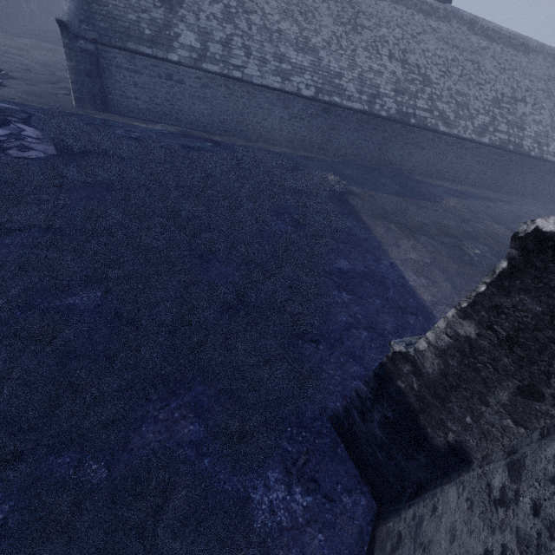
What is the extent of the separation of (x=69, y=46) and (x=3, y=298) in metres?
13.6

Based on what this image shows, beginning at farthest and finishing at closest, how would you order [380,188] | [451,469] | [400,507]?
[380,188] → [400,507] → [451,469]

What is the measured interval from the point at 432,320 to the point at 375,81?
15360mm

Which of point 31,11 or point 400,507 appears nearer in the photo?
point 400,507

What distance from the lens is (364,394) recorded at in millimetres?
3980

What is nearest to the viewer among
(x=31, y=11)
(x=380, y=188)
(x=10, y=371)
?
(x=10, y=371)

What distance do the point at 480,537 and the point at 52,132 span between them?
15.0 m

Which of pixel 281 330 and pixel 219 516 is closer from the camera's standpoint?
pixel 219 516

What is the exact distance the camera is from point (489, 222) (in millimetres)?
15211

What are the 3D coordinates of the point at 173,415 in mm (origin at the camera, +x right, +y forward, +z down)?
(-1620, 4301, 2144)

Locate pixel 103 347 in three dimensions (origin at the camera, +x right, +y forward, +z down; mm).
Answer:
(-2751, 4391, 1105)

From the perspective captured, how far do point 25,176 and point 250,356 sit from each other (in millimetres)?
8386

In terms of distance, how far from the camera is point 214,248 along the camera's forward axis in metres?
7.37

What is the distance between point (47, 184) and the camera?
24.5 feet

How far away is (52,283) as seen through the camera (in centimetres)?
514

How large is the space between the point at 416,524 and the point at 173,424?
3.33 metres

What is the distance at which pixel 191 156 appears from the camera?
11.4 metres

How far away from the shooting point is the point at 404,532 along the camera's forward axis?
3111 mm

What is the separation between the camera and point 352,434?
4324 millimetres

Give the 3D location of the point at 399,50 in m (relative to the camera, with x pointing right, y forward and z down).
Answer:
(7.44, 16.95, -13.85)

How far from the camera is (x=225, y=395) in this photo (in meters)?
4.56

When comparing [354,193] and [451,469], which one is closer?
[451,469]

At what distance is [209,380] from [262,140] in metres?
15.1
